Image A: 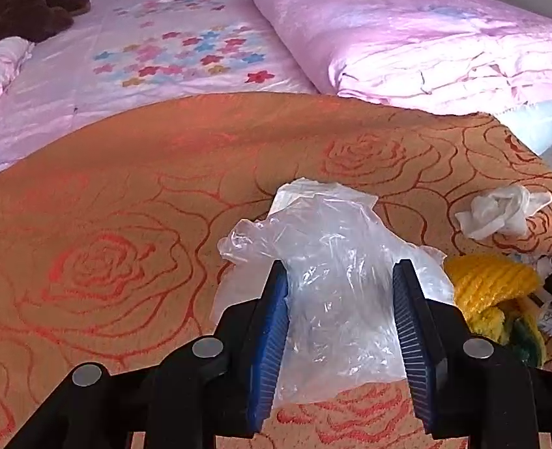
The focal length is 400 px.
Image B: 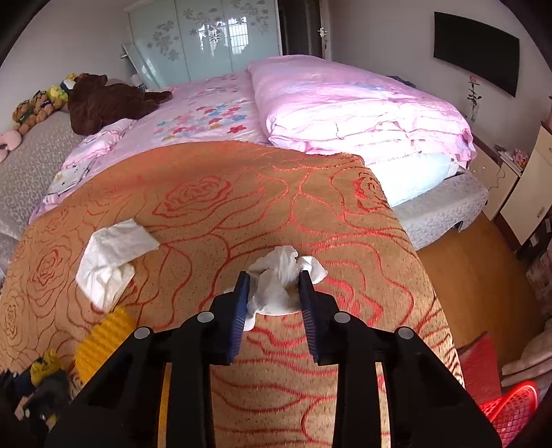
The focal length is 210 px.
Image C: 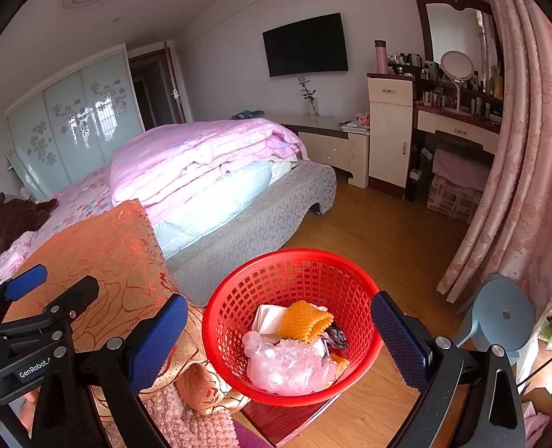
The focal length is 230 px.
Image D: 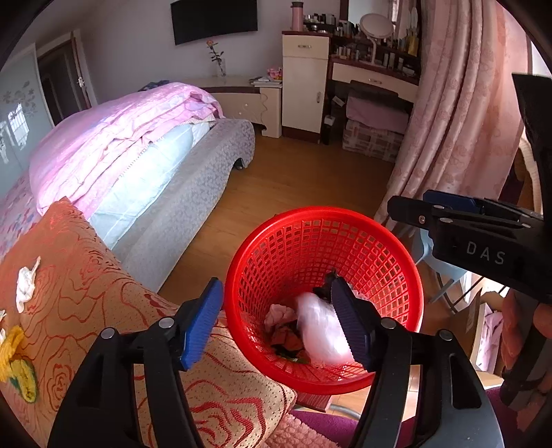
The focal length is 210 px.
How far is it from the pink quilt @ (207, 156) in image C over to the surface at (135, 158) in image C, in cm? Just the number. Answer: 37.8
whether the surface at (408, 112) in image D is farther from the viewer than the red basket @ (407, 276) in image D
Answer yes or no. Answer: yes
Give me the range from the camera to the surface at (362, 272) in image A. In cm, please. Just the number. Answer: 11.9
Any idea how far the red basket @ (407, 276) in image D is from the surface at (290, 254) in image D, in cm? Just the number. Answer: 16.0
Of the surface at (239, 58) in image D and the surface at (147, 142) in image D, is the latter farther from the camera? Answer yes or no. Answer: no
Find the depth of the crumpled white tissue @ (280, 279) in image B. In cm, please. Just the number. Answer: 10.6
